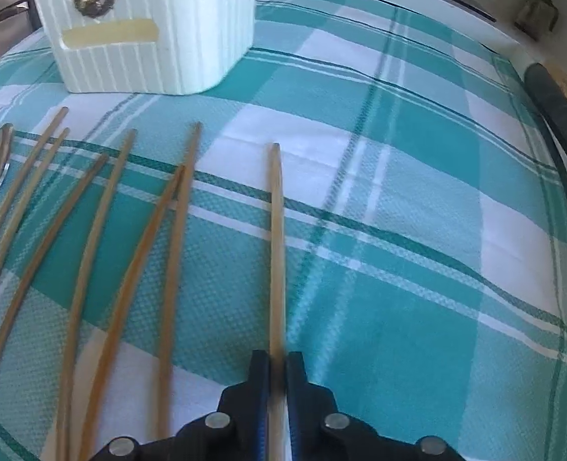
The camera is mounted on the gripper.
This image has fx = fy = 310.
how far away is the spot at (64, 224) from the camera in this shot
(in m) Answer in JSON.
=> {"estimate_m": 0.146}
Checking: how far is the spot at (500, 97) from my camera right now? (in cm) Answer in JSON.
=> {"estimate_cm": 29.8}
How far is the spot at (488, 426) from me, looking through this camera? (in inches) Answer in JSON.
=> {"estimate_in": 4.2}
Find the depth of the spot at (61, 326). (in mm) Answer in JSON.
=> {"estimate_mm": 116}
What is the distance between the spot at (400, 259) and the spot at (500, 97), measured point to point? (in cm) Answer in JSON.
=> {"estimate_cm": 32.1}
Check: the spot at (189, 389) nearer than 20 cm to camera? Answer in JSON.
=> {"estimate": true}
